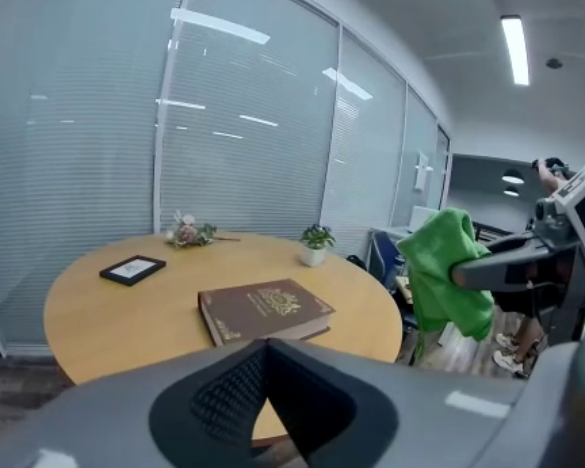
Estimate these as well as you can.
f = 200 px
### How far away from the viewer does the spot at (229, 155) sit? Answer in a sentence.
The spot at (229, 155) sits about 102.3 centimeters away.

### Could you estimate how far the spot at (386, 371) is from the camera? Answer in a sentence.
It's roughly 7.0 centimeters from the lens.

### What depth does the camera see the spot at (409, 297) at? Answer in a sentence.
That's 106.4 centimeters.

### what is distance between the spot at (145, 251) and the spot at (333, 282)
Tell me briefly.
Close to 64.2 centimeters.

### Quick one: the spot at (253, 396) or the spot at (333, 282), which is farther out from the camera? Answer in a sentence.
My answer is the spot at (333, 282).

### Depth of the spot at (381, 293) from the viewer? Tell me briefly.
57.5 centimeters.

